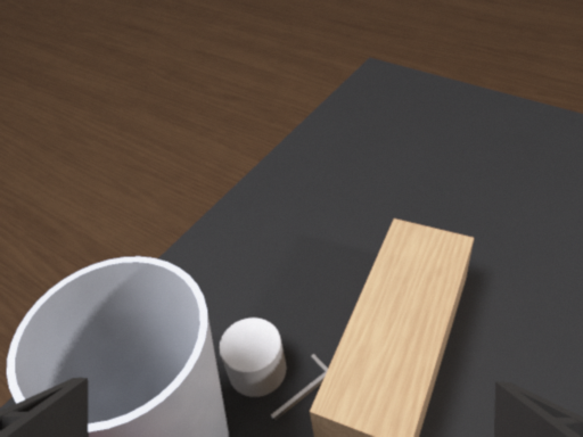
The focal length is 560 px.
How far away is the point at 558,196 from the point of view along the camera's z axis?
0.41 metres

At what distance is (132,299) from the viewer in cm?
27.3

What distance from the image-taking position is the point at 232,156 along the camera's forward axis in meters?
1.55

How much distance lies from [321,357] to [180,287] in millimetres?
123

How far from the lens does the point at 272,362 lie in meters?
0.31

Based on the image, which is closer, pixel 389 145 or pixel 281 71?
pixel 389 145

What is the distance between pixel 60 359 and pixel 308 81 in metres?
1.59

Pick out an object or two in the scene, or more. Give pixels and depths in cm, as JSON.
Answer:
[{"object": "cylinder", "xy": [253, 356], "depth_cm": 31.3}, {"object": "hex key", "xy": [304, 390], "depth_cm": 32.4}, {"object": "block", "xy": [394, 337], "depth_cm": 30.1}, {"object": "cup", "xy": [125, 349], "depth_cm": 29.1}]

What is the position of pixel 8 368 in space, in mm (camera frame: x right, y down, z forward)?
(-112, 59, 224)

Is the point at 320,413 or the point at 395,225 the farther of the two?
the point at 395,225

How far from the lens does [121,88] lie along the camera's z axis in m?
1.85

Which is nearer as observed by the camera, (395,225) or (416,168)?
(395,225)

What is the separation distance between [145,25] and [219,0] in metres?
0.31

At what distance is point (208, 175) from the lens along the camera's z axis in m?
1.50

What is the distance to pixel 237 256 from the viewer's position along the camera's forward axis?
0.40 m

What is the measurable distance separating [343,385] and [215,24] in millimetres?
1995

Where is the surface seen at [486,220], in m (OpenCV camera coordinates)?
(0.140, 0.001, 0.404)

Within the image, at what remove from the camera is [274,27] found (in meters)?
2.02
